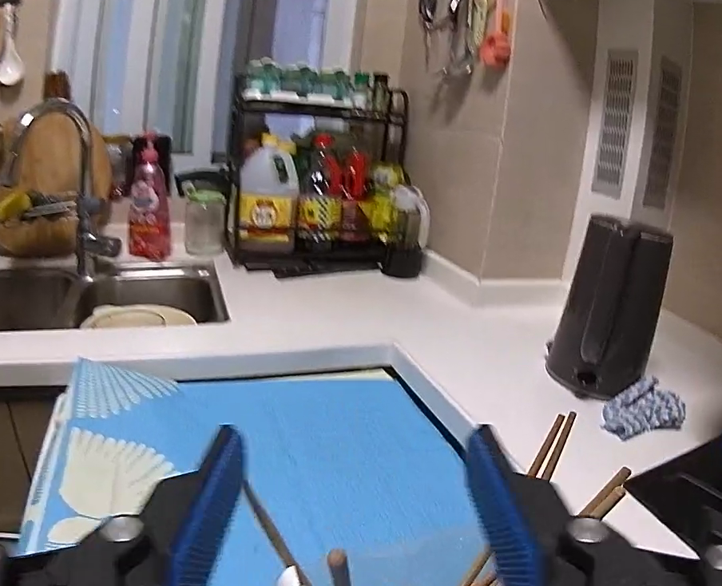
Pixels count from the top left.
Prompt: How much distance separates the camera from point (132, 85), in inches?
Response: ~41.6 in

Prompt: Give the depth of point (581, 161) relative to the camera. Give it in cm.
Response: ~89.7 cm

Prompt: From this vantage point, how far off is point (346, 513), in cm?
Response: ~45.5 cm

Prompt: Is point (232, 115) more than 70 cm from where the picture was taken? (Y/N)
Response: Y

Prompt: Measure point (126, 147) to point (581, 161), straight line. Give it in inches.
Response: ~39.4 in

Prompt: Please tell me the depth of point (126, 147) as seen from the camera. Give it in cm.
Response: ~102.3 cm

